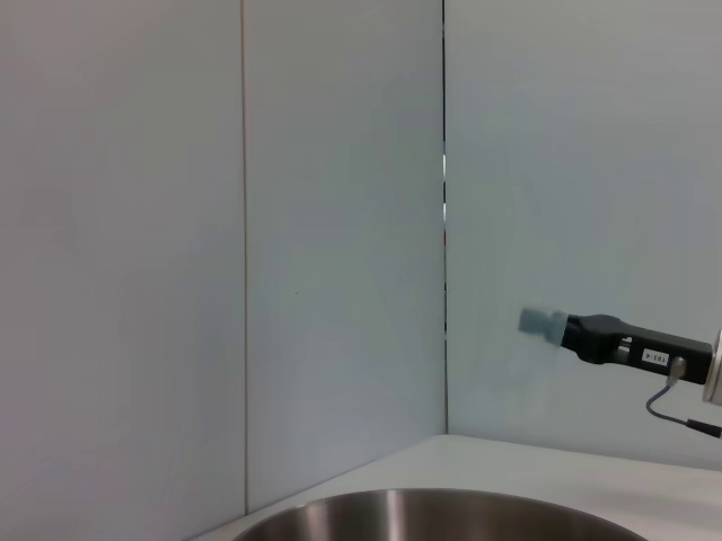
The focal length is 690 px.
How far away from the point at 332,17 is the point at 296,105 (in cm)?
12.6

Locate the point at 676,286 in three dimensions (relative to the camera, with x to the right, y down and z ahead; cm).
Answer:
(37.3, 1.5, 80.1)

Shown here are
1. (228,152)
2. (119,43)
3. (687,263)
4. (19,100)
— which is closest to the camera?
(19,100)

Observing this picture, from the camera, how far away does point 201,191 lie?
1.988 feet

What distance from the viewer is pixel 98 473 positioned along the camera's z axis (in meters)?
0.52

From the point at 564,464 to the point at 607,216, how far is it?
0.990 feet

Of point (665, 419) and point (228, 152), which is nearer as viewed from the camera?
point (228, 152)

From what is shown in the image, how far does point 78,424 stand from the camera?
0.51m

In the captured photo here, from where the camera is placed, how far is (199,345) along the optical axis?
0.60 m

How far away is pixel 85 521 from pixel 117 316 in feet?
0.50

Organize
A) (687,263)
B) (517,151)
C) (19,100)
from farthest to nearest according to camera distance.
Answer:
(517,151) → (687,263) → (19,100)

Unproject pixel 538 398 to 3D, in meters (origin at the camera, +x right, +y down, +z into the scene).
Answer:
(0.241, 0.163, 0.899)

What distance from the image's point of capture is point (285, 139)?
699mm

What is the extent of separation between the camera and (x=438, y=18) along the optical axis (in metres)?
0.97

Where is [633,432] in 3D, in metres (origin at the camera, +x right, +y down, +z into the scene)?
(0.336, 0.191, 0.831)

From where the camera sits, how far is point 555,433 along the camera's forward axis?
886 mm

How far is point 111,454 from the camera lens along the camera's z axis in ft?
1.75

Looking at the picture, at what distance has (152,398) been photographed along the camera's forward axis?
0.56m

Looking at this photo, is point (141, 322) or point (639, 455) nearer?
point (141, 322)

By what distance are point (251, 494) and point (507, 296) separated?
0.44 m

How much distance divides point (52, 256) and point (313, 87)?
0.35 m

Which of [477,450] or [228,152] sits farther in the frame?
[477,450]

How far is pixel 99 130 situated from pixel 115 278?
114 millimetres
